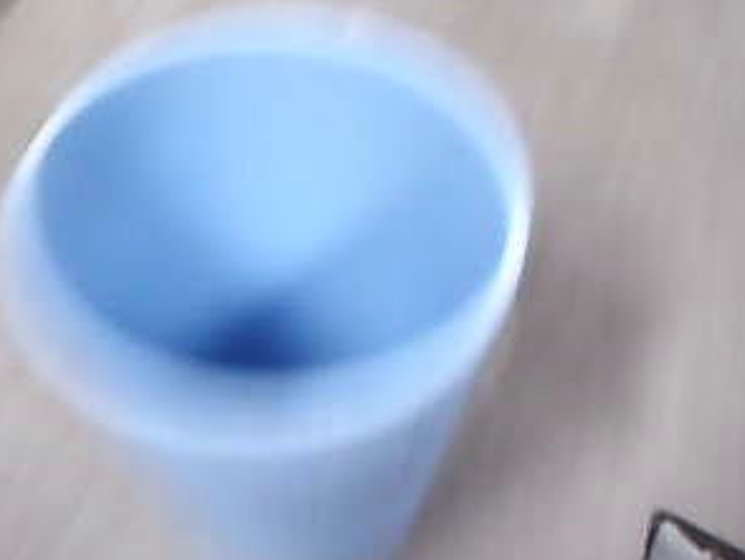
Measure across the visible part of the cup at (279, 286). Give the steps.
Physical size ≈ 7.6 cm
Endpoints: (19, 167), (473, 375)
Size in pixels = √((473 - 19)² + (375 - 167)²) = 499 px
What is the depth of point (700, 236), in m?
0.295
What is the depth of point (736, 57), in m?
0.327
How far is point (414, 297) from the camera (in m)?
0.225
